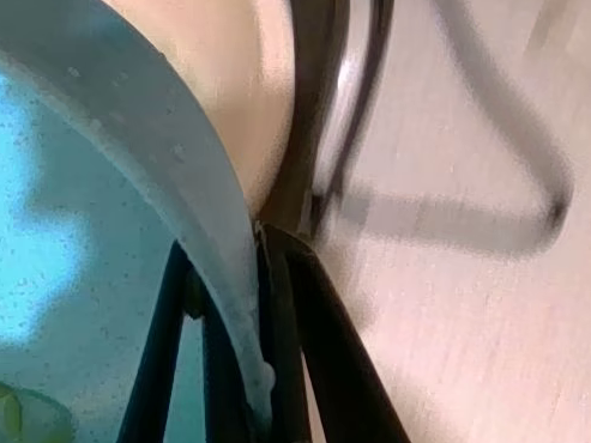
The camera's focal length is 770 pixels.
range to the spot at x=55, y=322: 0.155 metres.
depth to the spot at x=487, y=320: 0.438 metres.
depth reading for the spot at x=137, y=286: 0.151 metres.
the spot at x=480, y=258 depth: 0.450 metres.
Distance (the spot at x=432, y=24, the spot at x=487, y=320): 0.170 metres.
the spot at x=432, y=24 depth: 0.464 metres.
